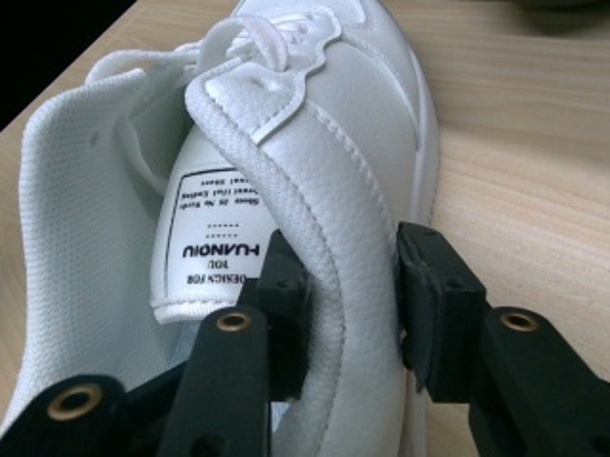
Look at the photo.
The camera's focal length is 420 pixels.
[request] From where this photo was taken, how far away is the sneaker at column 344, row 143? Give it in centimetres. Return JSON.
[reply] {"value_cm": 9.1}
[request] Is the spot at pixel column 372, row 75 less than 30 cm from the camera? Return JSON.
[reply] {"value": true}
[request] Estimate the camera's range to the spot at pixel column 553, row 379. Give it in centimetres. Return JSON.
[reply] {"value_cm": 5.4}
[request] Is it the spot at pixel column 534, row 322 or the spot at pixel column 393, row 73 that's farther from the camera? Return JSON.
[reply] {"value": "spot at pixel column 393, row 73"}
